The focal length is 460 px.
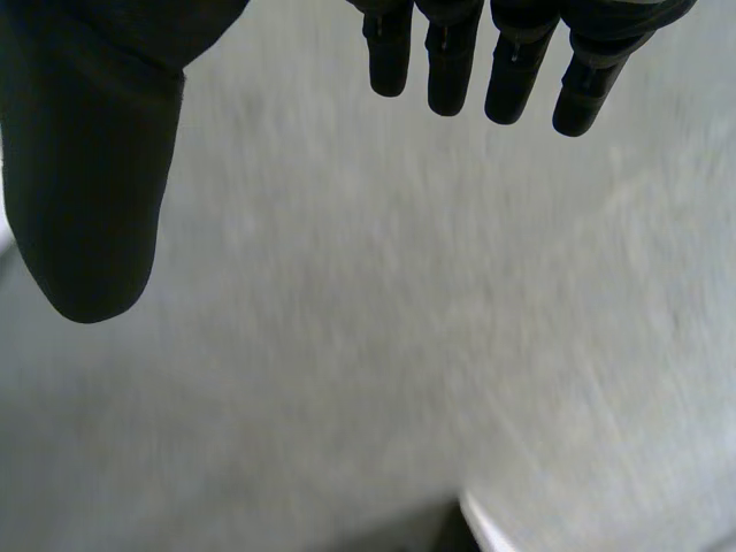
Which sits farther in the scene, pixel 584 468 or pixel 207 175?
pixel 584 468

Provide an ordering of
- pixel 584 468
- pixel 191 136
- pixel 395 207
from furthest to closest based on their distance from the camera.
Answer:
1. pixel 584 468
2. pixel 395 207
3. pixel 191 136

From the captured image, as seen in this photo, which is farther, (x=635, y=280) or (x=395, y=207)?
(x=635, y=280)

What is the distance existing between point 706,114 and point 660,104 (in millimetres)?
93

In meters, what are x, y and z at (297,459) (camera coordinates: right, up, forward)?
(-0.127, -0.355, 0.857)

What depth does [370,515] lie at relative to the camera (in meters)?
0.989

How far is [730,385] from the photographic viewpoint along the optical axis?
1091 mm

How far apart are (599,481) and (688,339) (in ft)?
1.434

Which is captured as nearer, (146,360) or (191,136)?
(191,136)

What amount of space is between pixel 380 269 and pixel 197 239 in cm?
27.3

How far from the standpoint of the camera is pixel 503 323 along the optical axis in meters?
0.813

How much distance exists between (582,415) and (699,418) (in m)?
0.381

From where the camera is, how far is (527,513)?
1.132m

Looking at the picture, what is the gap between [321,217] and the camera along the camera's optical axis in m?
0.653

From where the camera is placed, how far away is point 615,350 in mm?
922

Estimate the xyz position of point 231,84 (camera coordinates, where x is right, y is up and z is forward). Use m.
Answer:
(-0.161, 0.229, 0.549)

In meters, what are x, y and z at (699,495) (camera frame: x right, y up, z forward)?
(0.982, -0.651, 1.313)

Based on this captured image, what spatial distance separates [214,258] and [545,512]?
1.058m

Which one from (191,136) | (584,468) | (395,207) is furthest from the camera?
(584,468)

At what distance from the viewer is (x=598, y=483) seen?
1.148 meters

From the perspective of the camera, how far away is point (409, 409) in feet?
2.829

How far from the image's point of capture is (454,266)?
738 mm

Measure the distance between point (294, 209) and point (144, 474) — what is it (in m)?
0.551
